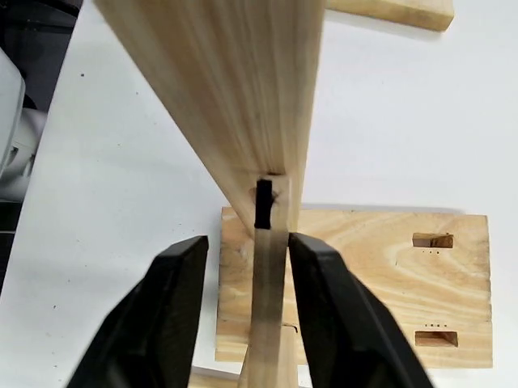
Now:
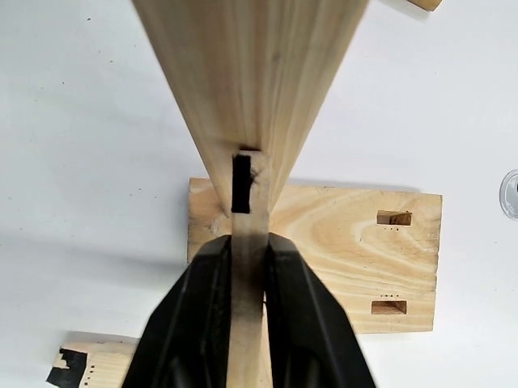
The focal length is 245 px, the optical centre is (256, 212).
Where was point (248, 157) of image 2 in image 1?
moved
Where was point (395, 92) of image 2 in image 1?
[402, 120]
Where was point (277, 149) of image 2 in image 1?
moved
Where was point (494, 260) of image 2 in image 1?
out of view
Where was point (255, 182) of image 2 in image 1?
moved
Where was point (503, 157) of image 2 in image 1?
out of view
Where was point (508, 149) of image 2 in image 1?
out of view
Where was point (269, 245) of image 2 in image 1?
on the gripper
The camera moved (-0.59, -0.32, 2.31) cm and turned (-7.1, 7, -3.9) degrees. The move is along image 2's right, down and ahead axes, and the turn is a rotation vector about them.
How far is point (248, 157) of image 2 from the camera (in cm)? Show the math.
Same point in image 1: it moved, so can't triangulate
Estimated depth: about 7.5 cm
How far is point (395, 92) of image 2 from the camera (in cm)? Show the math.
Same point in image 1: (402, 120)
Lens distortion: small
Without the rotation = (402, 120) rotated by (7.1, -7, 3.9) degrees = (377, 100)
Parallax in x = 377 - 395 = -18 px
Pixels from centre = 377 - 256 = 121 px
Depth = (focal length * move right - pixels from centre * move ahead) / parallax = (245 * (-0.59) - 121 * 2.31) / (-18) = (-144.55 - 279.51) / (-18) = -424.06 / (-18) = 23.6 cm
